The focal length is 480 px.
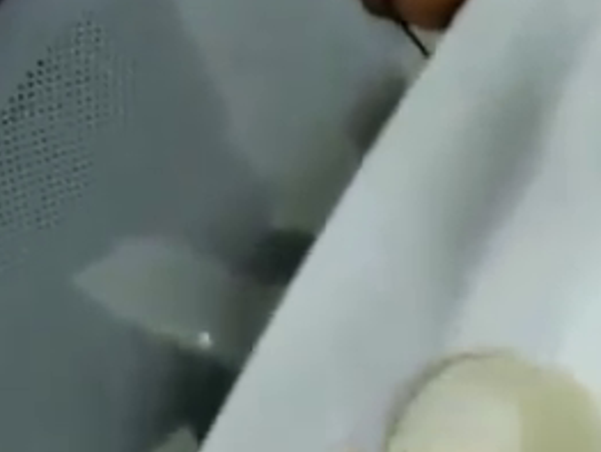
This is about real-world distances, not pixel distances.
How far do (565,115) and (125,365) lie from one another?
0.950ft

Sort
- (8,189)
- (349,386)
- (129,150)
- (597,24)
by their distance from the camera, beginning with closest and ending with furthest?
1. (8,189)
2. (129,150)
3. (349,386)
4. (597,24)

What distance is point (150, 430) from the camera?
0.28 m

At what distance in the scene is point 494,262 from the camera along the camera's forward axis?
0.768 ft

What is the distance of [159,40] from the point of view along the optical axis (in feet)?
0.63

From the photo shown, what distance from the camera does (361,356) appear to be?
0.23 metres

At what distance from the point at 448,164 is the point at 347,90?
72 mm

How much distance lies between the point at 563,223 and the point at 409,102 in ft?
0.36

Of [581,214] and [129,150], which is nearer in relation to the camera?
[129,150]

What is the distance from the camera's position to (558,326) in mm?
218

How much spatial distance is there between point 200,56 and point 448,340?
0.18 meters

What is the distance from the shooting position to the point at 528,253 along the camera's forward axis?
0.23 metres

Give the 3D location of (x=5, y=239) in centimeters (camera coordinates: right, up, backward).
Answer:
(-12.8, -0.4, -18.2)

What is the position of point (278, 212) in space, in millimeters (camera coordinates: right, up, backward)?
(-13, 8, -279)

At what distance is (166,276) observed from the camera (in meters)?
0.25

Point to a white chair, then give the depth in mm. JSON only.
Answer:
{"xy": [65, 265], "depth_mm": 208}

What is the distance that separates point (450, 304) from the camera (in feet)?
0.76

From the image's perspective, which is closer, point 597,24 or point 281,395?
point 281,395
